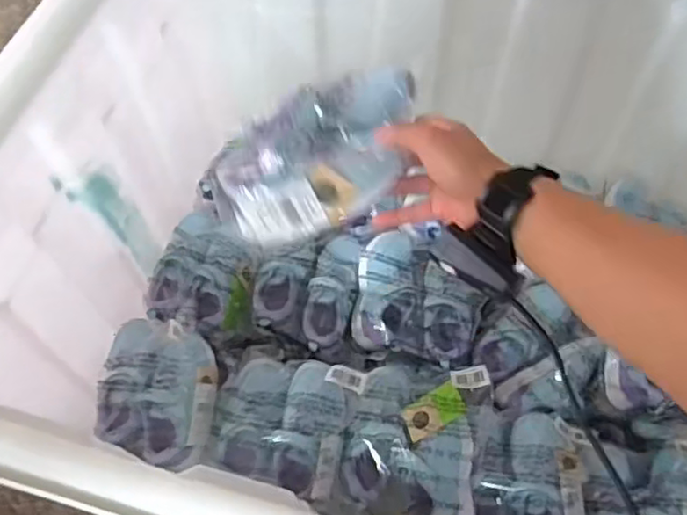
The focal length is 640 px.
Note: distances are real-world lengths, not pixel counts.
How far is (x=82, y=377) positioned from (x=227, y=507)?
18.24 inches

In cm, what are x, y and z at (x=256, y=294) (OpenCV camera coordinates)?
(-12.8, 5.5, 93.8)

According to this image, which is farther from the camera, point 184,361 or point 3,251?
point 184,361

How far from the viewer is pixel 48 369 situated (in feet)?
2.544

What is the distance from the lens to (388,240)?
3.135 ft

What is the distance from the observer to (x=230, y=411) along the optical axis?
0.848 meters

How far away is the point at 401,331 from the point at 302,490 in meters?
0.264

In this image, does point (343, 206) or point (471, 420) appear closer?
point (343, 206)

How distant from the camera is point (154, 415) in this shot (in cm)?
82.6

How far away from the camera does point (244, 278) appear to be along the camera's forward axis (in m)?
0.954

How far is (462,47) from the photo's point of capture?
89.3cm

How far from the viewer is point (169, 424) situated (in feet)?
2.699

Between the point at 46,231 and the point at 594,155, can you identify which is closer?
the point at 46,231

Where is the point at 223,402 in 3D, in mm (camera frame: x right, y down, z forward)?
(-164, 198, 875)

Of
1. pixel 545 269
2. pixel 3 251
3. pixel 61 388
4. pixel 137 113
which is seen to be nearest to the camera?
pixel 545 269

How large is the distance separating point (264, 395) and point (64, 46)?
1.578ft

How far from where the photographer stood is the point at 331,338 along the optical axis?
0.911m

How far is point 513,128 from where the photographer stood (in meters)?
0.966

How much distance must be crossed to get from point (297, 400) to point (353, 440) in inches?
3.49

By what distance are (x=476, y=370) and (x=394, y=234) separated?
9.57 inches

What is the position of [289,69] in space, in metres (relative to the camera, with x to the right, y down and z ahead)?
(-0.087, -0.301, 1.025)

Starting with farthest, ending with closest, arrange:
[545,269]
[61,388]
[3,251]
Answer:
[61,388]
[3,251]
[545,269]

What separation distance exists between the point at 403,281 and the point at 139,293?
0.395m
